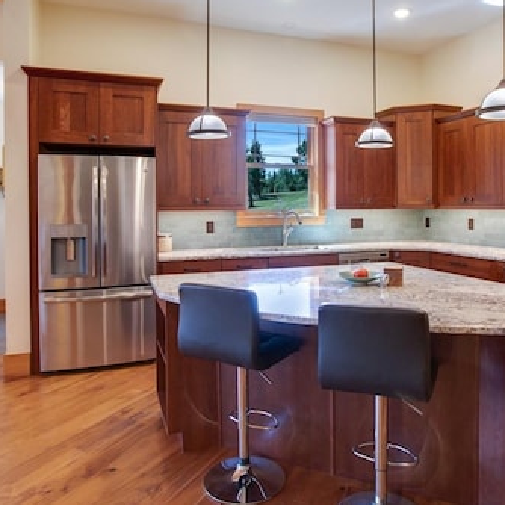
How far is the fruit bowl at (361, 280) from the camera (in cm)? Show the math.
Opposite edges: (340, 277), (382, 278)
Real size ≈ 22.9 cm
Apparent size = √((382 - 340)² + (278 - 277)²) = 42 px
Focal length ≈ 470 px
Depth = focal length × real size / apparent size = 470 × 22.9 / 42 = 256.3 cm
